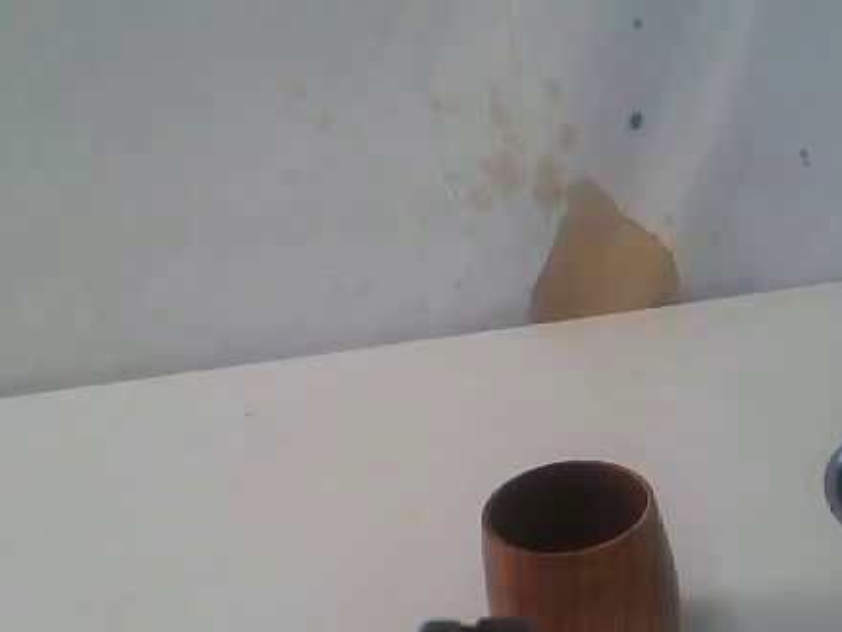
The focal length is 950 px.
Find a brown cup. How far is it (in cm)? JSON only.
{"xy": [578, 559], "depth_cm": 31.9}
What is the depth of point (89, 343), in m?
0.794
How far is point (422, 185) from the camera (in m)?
0.693
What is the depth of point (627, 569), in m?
0.327
